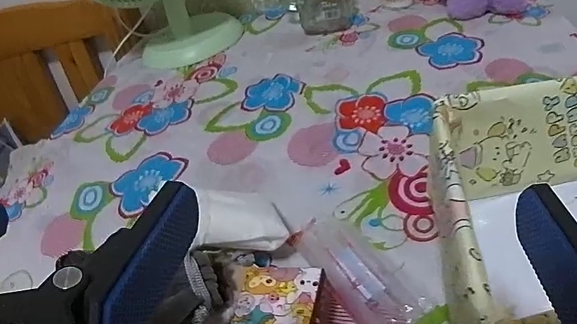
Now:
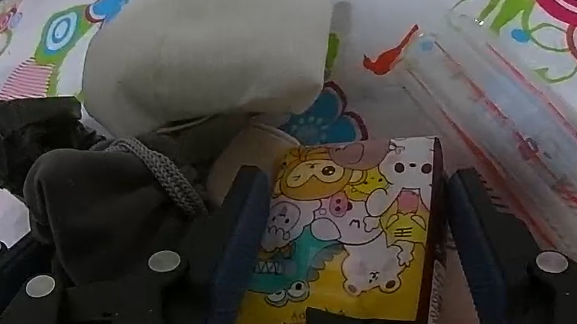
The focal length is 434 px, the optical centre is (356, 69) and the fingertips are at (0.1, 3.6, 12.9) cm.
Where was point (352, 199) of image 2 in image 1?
[279, 295]
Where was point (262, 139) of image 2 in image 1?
[237, 268]
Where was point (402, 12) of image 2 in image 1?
[307, 209]
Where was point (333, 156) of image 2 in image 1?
[271, 274]
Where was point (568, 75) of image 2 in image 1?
[398, 245]
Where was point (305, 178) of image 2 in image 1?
[257, 284]
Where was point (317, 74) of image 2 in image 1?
[259, 247]
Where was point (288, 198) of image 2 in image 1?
[249, 293]
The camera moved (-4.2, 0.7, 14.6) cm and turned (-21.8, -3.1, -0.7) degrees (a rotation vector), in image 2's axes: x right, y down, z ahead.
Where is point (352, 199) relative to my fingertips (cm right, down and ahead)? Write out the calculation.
Same point in image 1: (279, 295)
Lens distortion: too large to triangulate
Estimated depth ≈ 10.5 cm
Right of the camera = (x − centre x) × depth / focal length = (352 − 356) × 10.5 / 434 = -0.1 cm
Down from the camera = (y − centre y) × depth / focal length = (199 − 69) × 10.5 / 434 = 3.1 cm
Offset = (right, down, depth) − fingertips = (-0.1, 3.1, 10.5) − (0.1, 3.6, 12.9) = (-0.2, -0.5, -2.4) cm
Between the fingers? maybe
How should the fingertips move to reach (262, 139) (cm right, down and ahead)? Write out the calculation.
Same point in image 1: (237, 268)
Lens distortion: too large to triangulate
Estimated depth ≈ 13.1 cm
Right of the camera = (x − centre x) × depth / focal length = (262 − 356) × 13.1 / 434 = -2.8 cm
Down from the camera = (y − centre y) × depth / focal length = (139 − 69) × 13.1 / 434 = 2.1 cm
Offset = (right, down, depth) − fingertips = (-2.8, 2.1, 13.1) − (0.1, 3.6, 12.9) = (-2.9, -1.5, 0.2) cm
Between the fingers? maybe
